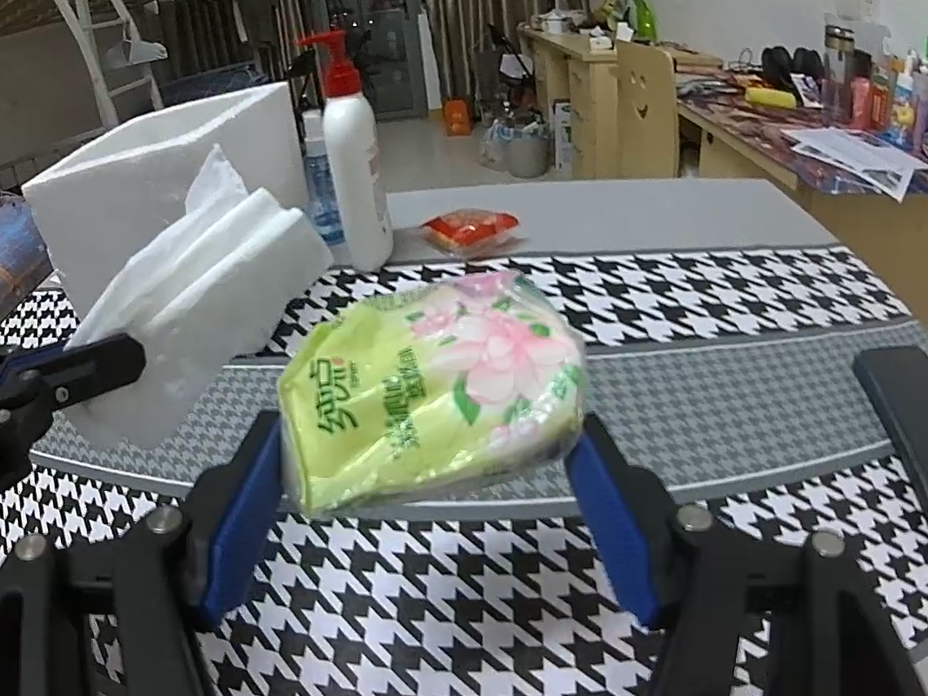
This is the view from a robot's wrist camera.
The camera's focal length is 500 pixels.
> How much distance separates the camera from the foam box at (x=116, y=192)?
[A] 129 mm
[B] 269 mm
B
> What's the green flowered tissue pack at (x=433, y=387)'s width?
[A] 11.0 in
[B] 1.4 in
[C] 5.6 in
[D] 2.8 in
D
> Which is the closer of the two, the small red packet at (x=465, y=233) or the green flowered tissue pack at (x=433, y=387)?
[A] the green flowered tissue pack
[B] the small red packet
A
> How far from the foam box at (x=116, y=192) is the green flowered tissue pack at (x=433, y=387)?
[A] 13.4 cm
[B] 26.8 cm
B
